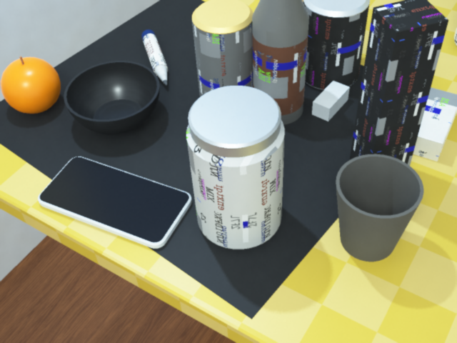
Q1. How far away from the viewer does the can near (335, 41) sit? No need to be exact.
A1. 66 cm.

Q2. Could you estimate how far the block near (330, 101) is from the camera? No need to be exact.
A2. 67 cm.

Q3. need distance the marker near (155, 55) to the can near (335, 41)
No need to be exact.
A3. 23 cm.

Q4. The marker near (155, 55) and the cup near (375, 196): which of them is farther from the lens?
A4. The marker.

Q5. Depth reading at the spot at pixel (207, 86)? No need to be exact.
A5. 66 cm.

Q6. What depth would a depth sensor at the camera report for the spot at pixel (363, 166)? No need to be exact.
A6. 53 cm.

Q7. How do the spot at pixel (267, 126) and the spot at pixel (348, 9) compare, which is closer to the camera?
A7. The spot at pixel (267, 126).

